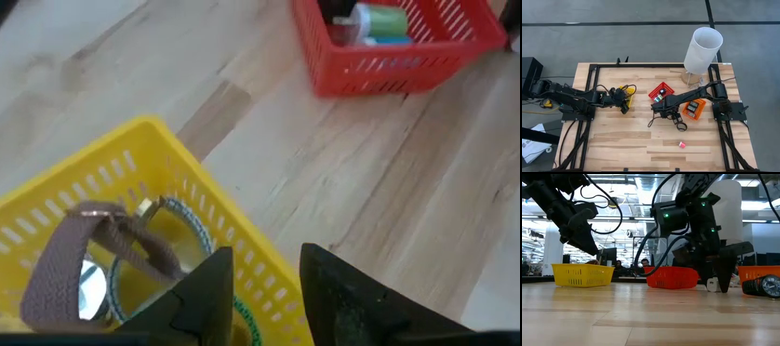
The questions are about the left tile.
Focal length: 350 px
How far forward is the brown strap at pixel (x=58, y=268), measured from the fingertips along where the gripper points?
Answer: 0.012 m.
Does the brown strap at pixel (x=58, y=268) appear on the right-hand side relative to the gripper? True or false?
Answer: False.
